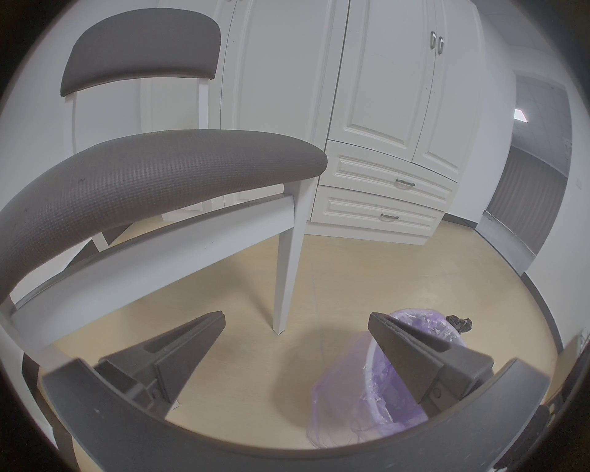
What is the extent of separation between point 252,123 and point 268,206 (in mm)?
522

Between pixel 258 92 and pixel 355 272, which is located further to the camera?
pixel 355 272

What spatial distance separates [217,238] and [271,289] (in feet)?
1.413

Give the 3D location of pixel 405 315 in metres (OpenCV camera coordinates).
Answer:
(0.189, 0.134, 0.221)

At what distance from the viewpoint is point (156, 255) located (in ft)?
0.283

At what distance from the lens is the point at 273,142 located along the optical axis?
100 mm

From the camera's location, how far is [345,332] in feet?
1.365

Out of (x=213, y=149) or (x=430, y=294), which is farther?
(x=430, y=294)

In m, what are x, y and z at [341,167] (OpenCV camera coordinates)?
(0.183, -0.277, 0.587)

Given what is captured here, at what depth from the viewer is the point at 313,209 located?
71.4cm

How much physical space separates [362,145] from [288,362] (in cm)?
74.9

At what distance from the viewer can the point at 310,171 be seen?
0.418 feet

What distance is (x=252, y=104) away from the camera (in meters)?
0.447

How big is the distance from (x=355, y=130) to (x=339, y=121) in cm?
6.9

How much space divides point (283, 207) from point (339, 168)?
20.54 inches

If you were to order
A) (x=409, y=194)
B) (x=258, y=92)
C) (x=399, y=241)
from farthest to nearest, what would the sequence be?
(x=399, y=241) > (x=409, y=194) > (x=258, y=92)

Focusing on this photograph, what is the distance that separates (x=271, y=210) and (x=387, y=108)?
0.663 meters

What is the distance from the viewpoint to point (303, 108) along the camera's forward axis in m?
0.463

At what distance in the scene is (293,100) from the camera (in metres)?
0.444

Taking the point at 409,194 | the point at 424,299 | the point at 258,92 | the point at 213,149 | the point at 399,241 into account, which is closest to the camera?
the point at 213,149

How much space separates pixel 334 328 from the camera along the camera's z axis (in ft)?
1.400

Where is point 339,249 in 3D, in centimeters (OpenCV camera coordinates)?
(20.8, 6.1, 73.5)

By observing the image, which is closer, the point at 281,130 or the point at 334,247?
the point at 281,130
